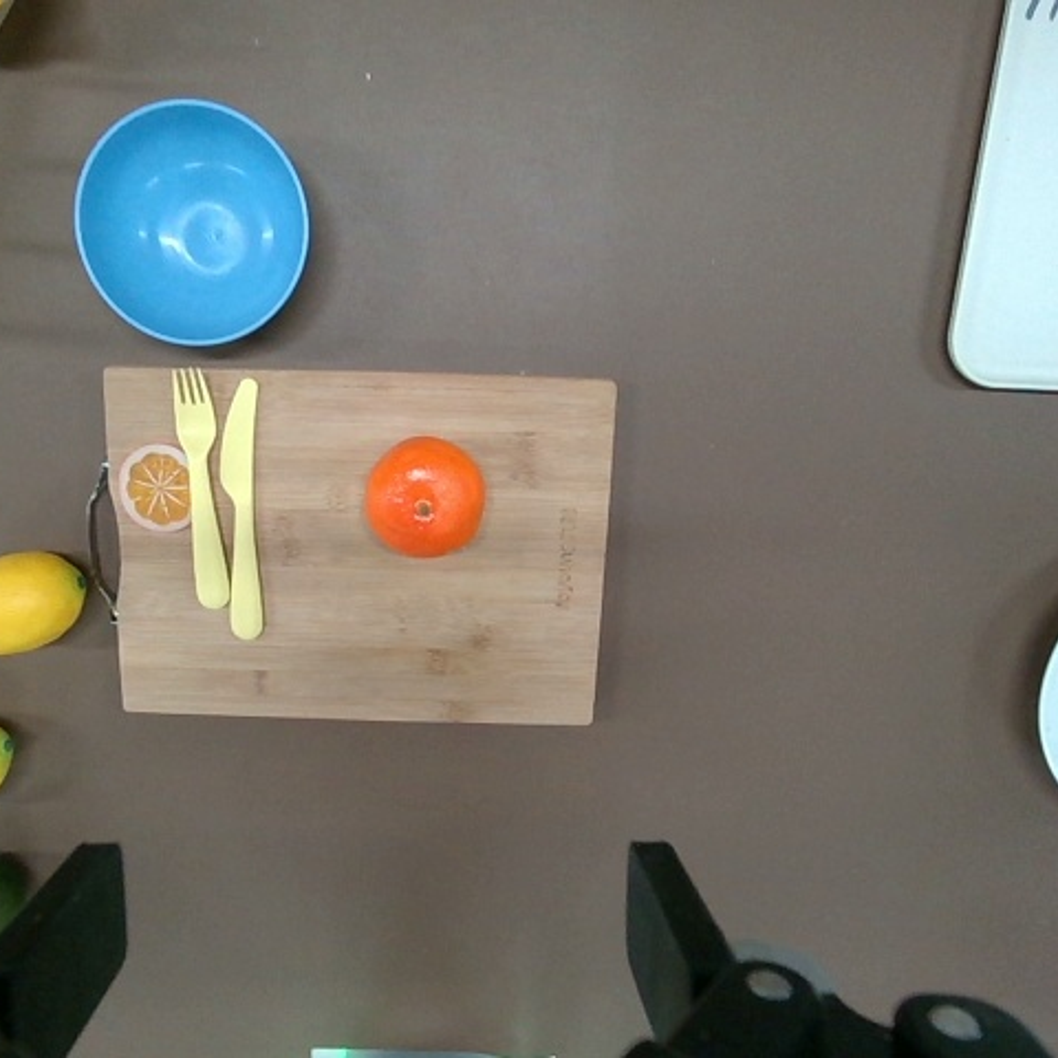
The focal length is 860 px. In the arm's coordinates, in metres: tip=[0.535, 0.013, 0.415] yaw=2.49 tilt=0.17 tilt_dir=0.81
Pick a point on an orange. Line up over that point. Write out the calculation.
Orange: pixel (428, 483)
Spot straight below the gripper: (425, 494)
Offset right in the picture ≈ 0.002 m
Offset up in the picture ≈ 0.007 m
Picture right, in the arm's axes = (cos(yaw), sin(yaw)) = (cos(2.49), sin(2.49)) = (-0.795, 0.606)
Picture up, in the arm's axes = (-sin(yaw), cos(yaw)) = (-0.606, -0.795)
Move = offset right × picture right + offset up × picture up = 0.002 × (-0.795, 0.606) + 0.007 × (-0.606, -0.795) = (-0.006, -0.004) m
Target = tip + move = (0.535, 0.013) + (-0.006, -0.004) = (0.529, 0.009) m
Length of the move = √((-0.006)² + (-0.004)²) = 0.007 m
Lined up already (within 0.02 m)? 0.007 < 0.02, so yes
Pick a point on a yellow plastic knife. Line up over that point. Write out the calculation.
Yellow plastic knife: pixel (236, 450)
Spot straight below the gripper: (425, 494)
Offset right in the picture ≈ -0.123 m
Offset up in the picture ≈ 0.021 m
Picture right, in the arm's axes = (cos(yaw), sin(yaw)) = (cos(2.49), sin(2.49)) = (-0.795, 0.606)
Picture up, in the arm's axes = (-sin(yaw), cos(yaw)) = (-0.606, -0.795)
Move = offset right × picture right + offset up × picture up = -0.123 × (-0.795, 0.606) + 0.021 × (-0.606, -0.795) = (0.085, -0.091) m
Target = tip + move = (0.535, 0.013) + (0.085, -0.091) = (0.620, -0.078) m
Length of the move = √(0.085² + (-0.091)²) = 0.125 m
Lined up already (within 0.02 m)? 0.125 ≥ 0.02, so no
